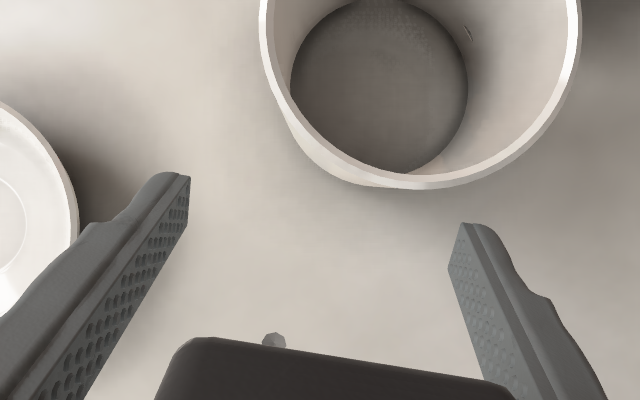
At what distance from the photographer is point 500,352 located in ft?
0.388

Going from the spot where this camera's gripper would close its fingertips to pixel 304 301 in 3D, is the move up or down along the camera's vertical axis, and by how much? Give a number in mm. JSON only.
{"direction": "down", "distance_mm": 38}

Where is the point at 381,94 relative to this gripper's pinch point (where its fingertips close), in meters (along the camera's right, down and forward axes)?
(0.026, -0.053, 0.074)

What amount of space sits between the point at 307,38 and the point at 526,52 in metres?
0.097

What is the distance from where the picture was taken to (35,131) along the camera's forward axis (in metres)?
0.210

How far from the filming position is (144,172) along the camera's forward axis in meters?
0.247

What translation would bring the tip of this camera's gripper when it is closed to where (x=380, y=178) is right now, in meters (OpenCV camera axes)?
(0.016, -0.013, -0.016)

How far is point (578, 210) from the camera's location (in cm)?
25.1

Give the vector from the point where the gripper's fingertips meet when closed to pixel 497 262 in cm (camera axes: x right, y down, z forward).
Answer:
(4.5, 0.9, -2.4)

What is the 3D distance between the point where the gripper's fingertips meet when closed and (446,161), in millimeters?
65

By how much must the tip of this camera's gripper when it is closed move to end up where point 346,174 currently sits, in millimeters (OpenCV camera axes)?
(8, -15, 6)

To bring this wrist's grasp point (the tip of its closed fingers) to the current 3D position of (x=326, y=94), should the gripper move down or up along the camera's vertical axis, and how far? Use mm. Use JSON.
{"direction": "up", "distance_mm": 53}

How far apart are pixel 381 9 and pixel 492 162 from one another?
11.7 cm

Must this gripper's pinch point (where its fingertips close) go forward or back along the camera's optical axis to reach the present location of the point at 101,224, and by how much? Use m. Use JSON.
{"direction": "back", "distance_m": 0.041}

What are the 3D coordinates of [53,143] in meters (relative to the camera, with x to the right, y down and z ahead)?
(-0.118, -0.025, 0.245)

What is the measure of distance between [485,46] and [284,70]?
0.080 meters

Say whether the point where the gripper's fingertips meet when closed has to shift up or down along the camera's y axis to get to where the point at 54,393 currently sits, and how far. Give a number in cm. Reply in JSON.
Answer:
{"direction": "down", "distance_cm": 2.3}

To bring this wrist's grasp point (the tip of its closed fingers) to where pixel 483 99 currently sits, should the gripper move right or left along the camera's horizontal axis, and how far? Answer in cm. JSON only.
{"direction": "right", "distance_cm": 6.4}

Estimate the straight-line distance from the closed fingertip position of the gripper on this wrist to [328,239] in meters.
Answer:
0.081

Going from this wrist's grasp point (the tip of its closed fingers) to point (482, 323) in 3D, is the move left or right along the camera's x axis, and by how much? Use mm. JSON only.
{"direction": "right", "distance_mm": 38}
